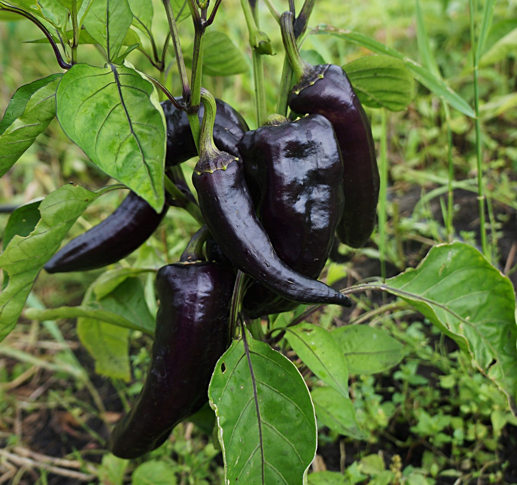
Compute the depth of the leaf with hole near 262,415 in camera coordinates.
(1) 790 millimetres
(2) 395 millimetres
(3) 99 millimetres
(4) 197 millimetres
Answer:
2
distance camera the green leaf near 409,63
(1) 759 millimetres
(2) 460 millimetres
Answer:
2
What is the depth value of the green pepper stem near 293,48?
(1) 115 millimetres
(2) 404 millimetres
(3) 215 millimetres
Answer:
2
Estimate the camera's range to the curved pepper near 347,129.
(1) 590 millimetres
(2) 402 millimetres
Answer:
2
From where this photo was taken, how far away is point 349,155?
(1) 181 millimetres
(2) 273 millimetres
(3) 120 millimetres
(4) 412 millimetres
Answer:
4
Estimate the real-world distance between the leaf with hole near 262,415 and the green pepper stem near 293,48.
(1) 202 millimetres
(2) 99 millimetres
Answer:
1
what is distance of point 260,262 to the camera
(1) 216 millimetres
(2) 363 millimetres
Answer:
2
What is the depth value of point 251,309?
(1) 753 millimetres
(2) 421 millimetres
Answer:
2
